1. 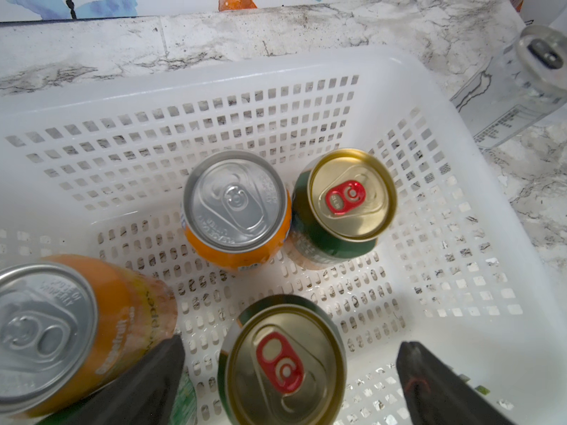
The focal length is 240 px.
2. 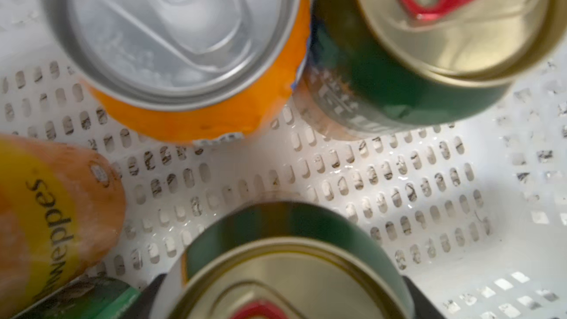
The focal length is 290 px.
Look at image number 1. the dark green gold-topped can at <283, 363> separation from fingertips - 2 centimetres.
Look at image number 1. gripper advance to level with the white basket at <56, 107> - 9 centimetres.
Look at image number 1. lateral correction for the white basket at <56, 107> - Left.
